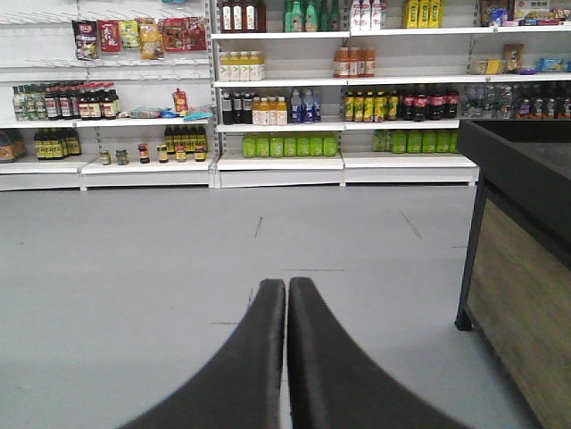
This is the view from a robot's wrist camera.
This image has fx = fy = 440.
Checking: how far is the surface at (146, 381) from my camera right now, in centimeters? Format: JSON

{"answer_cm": 136.8}

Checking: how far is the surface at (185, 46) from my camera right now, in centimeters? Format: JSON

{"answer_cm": 307.1}

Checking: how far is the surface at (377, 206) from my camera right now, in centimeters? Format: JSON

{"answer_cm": 269.4}

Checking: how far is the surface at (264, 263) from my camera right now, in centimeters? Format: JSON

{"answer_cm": 205.1}

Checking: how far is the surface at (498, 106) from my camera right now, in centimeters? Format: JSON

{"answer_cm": 299.1}

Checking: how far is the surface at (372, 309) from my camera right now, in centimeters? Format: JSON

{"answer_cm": 169.4}

